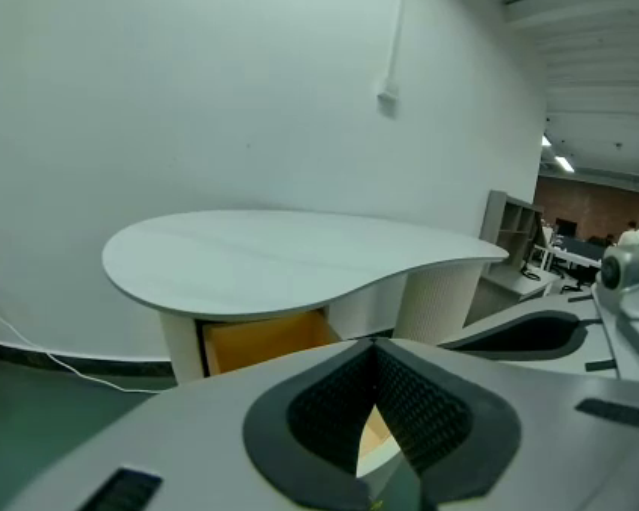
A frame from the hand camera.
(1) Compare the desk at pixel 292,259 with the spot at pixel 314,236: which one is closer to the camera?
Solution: the desk at pixel 292,259
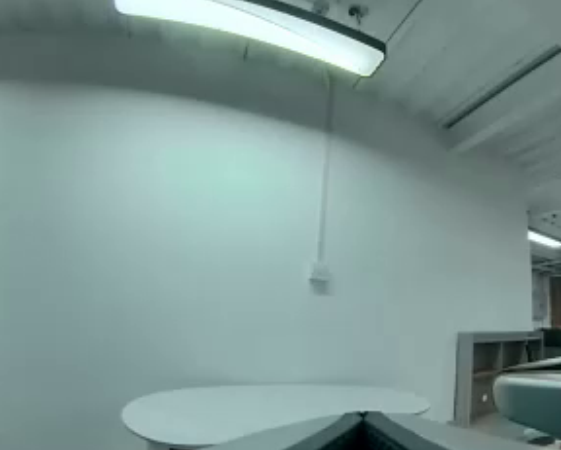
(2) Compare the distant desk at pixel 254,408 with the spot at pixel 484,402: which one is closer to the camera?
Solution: the distant desk at pixel 254,408
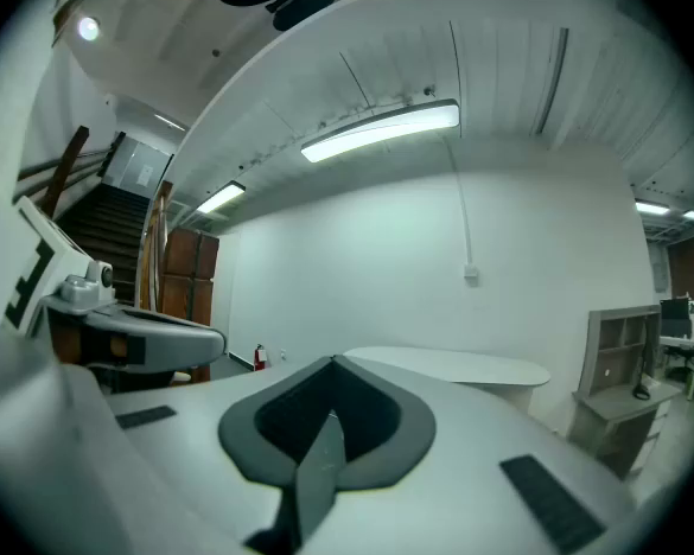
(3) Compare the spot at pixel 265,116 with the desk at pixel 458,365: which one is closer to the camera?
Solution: the desk at pixel 458,365
